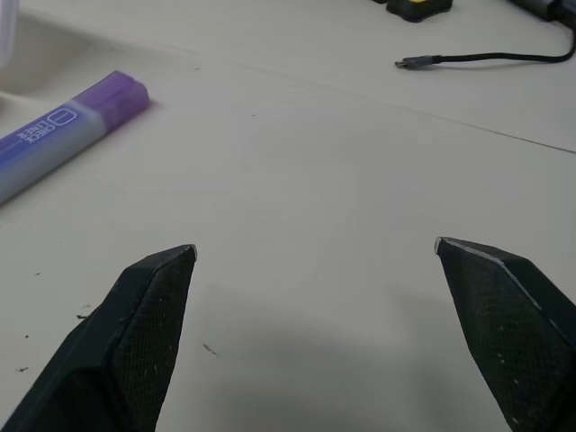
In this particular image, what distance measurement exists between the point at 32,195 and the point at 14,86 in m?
0.10

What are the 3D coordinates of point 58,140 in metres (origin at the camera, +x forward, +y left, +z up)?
(0.185, 0.119, 0.039)

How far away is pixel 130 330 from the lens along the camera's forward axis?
2.44 inches

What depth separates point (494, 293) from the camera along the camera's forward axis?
0.248ft

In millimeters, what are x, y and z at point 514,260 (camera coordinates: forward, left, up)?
(75, -49, -10)

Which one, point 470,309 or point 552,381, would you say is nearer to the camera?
point 552,381

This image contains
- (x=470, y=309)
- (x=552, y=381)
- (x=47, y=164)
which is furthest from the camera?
(x=47, y=164)

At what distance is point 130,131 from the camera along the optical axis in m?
0.21

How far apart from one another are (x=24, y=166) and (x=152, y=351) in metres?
0.15

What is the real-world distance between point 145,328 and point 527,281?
7.5cm

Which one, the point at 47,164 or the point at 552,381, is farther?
the point at 47,164

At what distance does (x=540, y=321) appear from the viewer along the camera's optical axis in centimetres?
6.2

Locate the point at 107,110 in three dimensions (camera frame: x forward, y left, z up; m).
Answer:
(0.204, 0.102, 0.061)

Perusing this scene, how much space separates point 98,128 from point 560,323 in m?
0.22

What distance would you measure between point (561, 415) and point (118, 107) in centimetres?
23.0

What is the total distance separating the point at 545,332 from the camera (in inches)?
2.40

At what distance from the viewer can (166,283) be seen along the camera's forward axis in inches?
3.13

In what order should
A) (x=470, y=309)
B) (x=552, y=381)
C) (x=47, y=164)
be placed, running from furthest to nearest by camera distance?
(x=47, y=164) > (x=470, y=309) > (x=552, y=381)

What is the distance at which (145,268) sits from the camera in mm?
76

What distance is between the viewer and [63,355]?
0.06 metres

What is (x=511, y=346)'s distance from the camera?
0.07 metres
